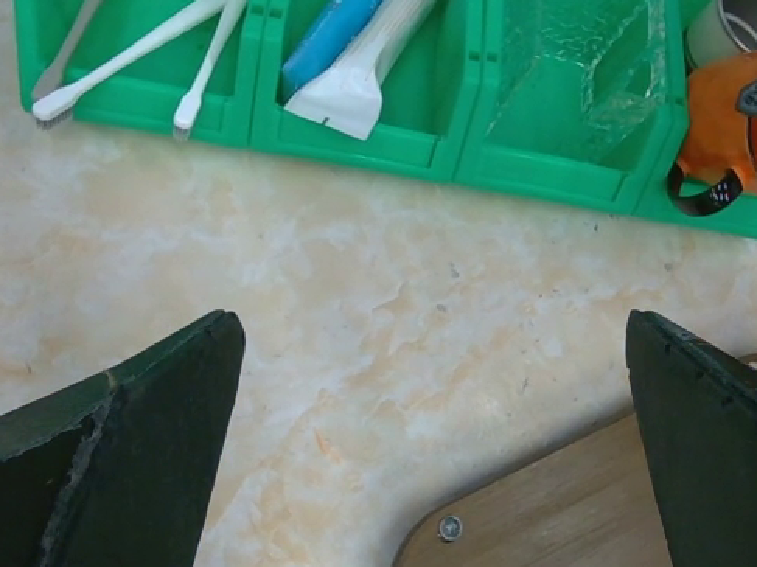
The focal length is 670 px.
[request] If you cut the photo vertically between the orange plastic mug at <751, 156> and the blue tube at <344, 17>, would the blue tube at <344, 17> be on the right-hand piece?
[reply] No.
[request] If I want to set a napkin beside the blue tube at <344, 17> on the side facing the orange plastic mug at <751, 156>, which side of the blue tube at <344, 17> is that in the image, right or left?
[reply] Right.
